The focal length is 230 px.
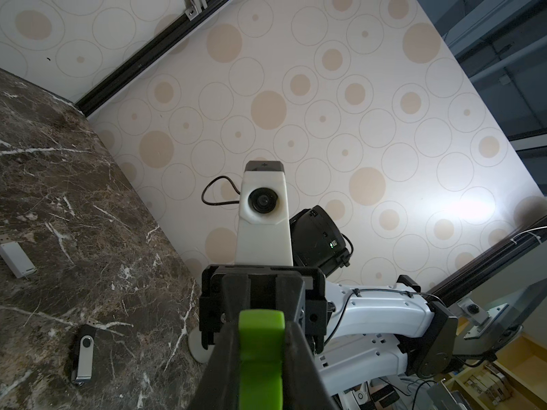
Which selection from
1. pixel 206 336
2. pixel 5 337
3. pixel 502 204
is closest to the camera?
pixel 206 336

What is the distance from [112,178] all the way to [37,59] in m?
0.28

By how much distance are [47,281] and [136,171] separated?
18.01 inches

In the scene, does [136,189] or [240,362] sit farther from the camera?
[136,189]

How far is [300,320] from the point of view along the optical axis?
15.7cm

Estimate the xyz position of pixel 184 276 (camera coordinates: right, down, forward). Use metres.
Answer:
(-0.232, 0.173, 0.578)

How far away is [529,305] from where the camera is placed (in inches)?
20.56

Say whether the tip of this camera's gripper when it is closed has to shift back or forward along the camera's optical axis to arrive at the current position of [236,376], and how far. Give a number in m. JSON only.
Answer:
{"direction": "back", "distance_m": 0.021}

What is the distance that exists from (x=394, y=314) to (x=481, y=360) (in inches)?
11.50

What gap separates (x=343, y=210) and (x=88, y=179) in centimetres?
64.1

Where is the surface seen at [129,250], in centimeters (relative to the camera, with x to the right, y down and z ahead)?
(-29.3, 8.7, 44.6)

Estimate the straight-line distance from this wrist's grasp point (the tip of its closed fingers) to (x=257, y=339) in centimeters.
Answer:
1.2

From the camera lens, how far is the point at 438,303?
386 mm

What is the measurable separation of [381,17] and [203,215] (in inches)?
28.98

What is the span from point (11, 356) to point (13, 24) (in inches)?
22.05

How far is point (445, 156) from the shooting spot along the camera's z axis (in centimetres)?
68.8

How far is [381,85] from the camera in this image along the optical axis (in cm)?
67.5

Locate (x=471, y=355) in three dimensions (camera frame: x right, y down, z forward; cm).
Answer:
(41.4, 29.7, 50.7)

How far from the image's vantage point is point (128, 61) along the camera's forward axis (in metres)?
0.63

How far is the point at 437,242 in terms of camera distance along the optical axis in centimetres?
70.0

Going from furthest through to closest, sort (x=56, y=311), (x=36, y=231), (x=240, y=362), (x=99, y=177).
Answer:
(x=99, y=177)
(x=36, y=231)
(x=56, y=311)
(x=240, y=362)

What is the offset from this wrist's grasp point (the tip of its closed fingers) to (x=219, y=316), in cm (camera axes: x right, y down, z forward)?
(-3.7, 3.2, 8.2)

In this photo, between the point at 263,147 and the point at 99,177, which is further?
the point at 263,147

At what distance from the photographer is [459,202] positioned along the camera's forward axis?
0.69 metres

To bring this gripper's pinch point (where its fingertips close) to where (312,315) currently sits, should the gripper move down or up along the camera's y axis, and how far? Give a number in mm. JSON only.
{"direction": "down", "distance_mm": 34}

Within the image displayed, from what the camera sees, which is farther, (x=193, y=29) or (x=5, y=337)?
(x=193, y=29)

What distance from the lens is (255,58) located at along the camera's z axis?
666 mm
